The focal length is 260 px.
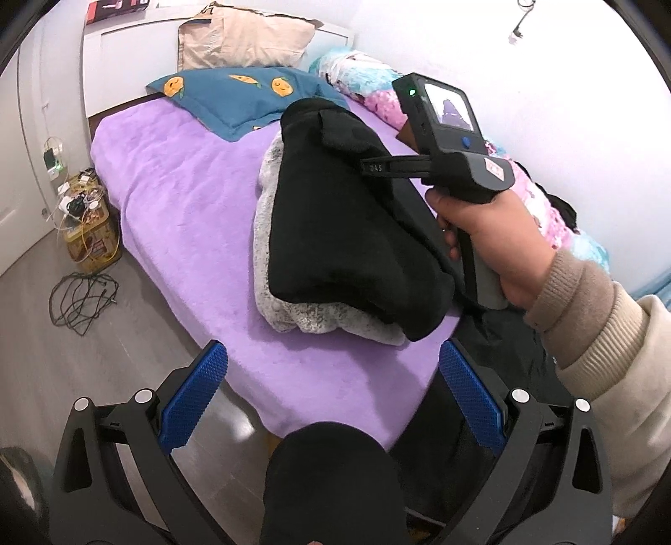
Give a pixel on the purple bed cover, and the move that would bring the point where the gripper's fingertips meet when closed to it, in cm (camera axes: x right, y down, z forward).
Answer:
[176,201], offset (-31.5, -18.0, 31.5)

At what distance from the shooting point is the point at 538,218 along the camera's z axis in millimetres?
878

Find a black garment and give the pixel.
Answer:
(348, 235)

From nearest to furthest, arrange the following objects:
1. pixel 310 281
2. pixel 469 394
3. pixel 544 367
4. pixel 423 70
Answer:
pixel 469 394, pixel 310 281, pixel 544 367, pixel 423 70

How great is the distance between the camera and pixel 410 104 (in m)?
0.188

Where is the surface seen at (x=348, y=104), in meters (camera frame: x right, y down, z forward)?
(0.077, -0.801, 1.045)

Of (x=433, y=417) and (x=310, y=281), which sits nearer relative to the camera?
(x=310, y=281)

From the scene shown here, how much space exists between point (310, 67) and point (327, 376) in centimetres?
148.6

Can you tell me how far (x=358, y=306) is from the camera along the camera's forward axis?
1.028 feet

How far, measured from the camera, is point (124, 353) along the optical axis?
23.80 inches

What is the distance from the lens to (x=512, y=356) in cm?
46.3

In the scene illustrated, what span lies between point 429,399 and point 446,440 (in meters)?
0.085

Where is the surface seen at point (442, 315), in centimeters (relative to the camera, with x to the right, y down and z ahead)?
(16.2, 6.1, 35.5)

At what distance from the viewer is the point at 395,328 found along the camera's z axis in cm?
38.1

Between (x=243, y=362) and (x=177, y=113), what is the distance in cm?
74.3

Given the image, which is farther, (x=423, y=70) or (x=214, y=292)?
(x=423, y=70)

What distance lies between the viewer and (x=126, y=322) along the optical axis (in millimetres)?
657

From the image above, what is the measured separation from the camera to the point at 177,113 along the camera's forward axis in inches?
22.76

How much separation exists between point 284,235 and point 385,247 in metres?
0.104

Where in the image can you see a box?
(88,239)
